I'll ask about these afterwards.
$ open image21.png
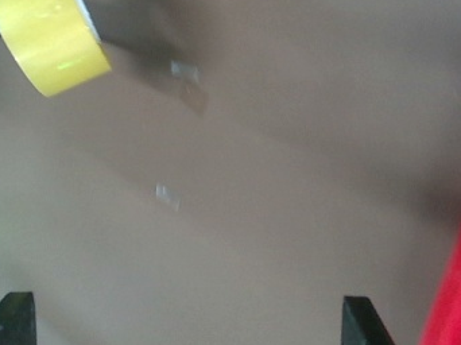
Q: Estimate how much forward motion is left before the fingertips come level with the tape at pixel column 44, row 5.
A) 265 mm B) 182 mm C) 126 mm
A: B
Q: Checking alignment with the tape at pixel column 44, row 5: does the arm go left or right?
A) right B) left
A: B
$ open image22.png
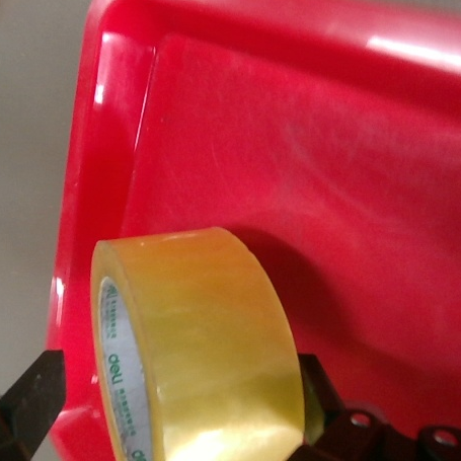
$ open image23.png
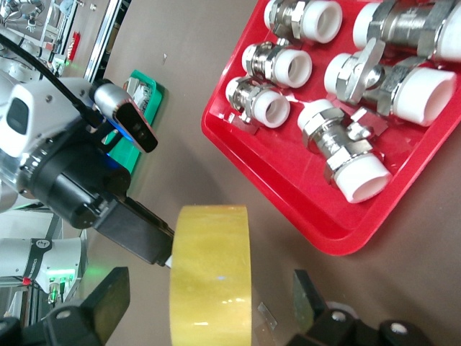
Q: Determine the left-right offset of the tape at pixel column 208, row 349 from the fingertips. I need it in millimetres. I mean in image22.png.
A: 10 mm right
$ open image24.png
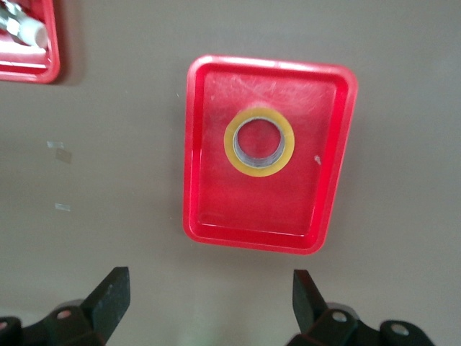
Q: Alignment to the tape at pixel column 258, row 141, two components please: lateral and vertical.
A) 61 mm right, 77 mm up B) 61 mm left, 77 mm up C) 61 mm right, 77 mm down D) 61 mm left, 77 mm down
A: A
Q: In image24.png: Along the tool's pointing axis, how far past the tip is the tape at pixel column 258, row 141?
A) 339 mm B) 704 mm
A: A
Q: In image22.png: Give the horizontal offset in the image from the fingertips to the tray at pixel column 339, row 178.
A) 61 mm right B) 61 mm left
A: A
